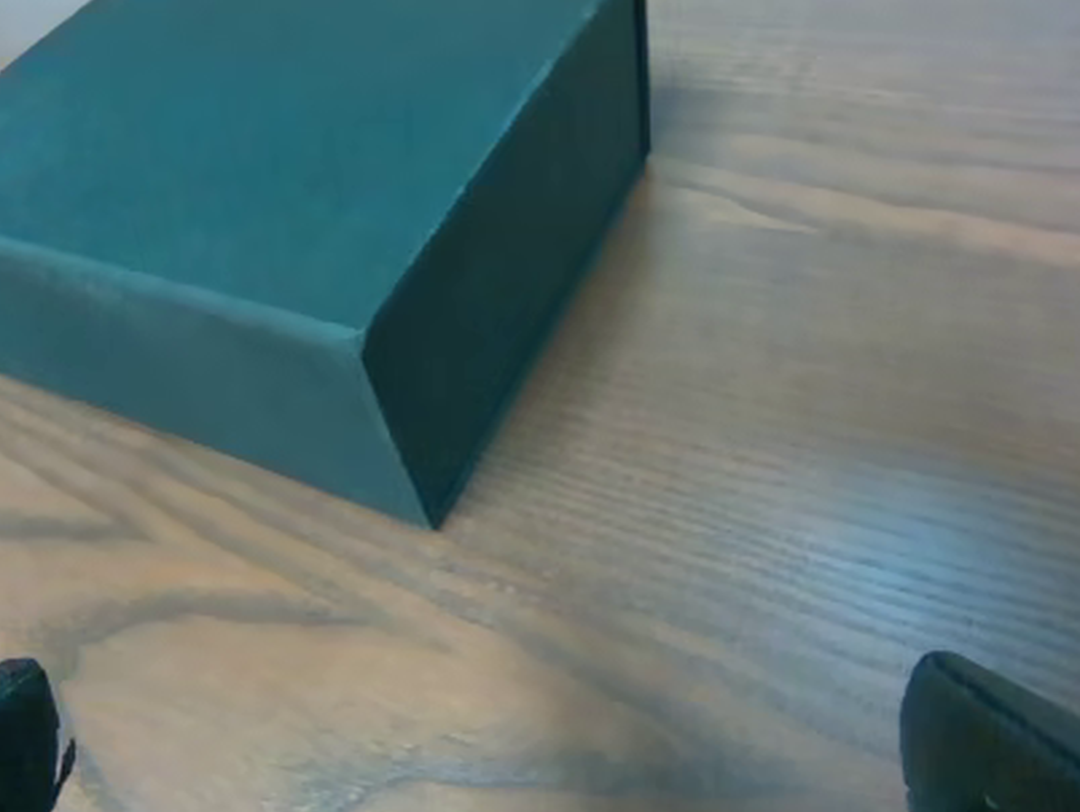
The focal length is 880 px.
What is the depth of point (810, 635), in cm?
21.3
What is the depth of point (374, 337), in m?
0.197
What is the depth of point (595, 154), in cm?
28.8
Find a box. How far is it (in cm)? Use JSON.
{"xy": [248, 221], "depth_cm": 22.4}
